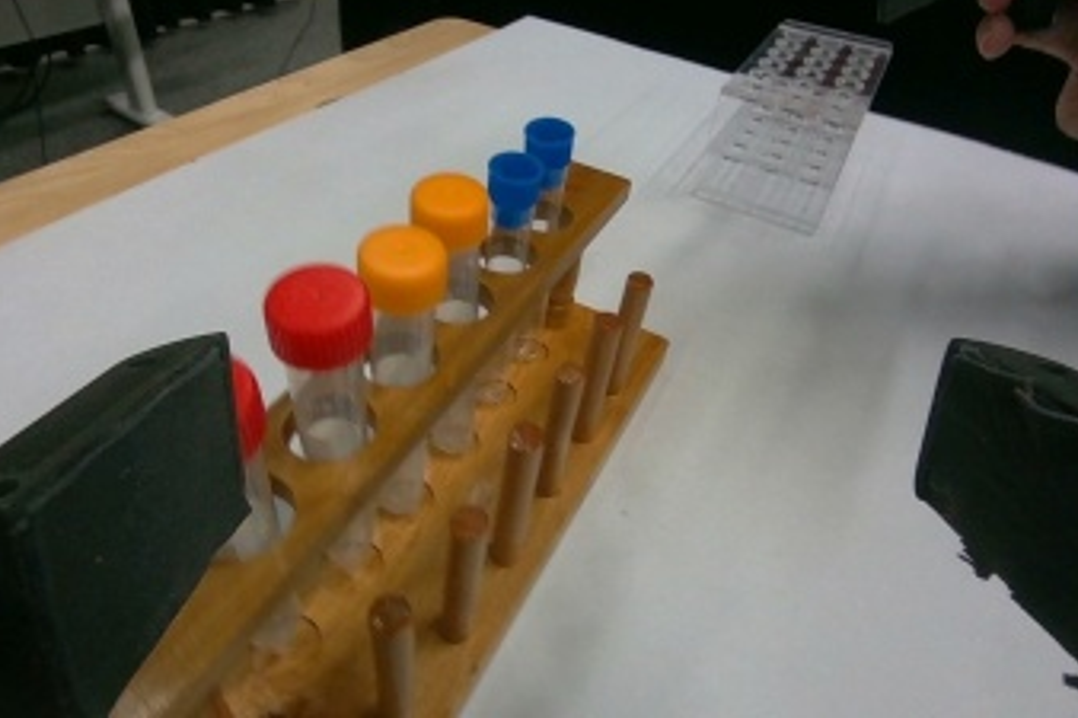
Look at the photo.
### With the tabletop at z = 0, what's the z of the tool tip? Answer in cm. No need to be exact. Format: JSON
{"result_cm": 14}

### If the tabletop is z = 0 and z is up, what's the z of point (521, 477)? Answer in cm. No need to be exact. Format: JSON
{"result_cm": 6}

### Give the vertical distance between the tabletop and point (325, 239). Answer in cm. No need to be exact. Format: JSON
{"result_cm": 0}

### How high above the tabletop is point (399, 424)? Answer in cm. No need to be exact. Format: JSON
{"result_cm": 8}

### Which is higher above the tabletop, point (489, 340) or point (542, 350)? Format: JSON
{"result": "point (489, 340)"}

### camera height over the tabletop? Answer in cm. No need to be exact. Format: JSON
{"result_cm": 22}

